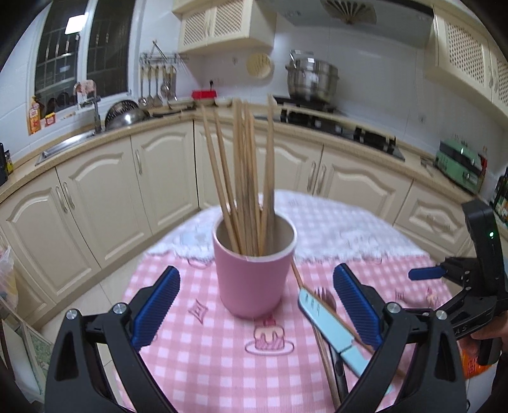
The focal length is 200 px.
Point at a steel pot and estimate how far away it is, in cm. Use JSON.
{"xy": [311, 79], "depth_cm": 78.8}
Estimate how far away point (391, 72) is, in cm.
74.4
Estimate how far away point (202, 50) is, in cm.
113.7
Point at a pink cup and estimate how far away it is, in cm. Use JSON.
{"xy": [254, 276], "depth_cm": 16.1}
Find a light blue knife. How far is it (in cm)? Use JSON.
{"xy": [330, 330], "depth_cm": 18.7}
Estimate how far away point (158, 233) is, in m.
1.196
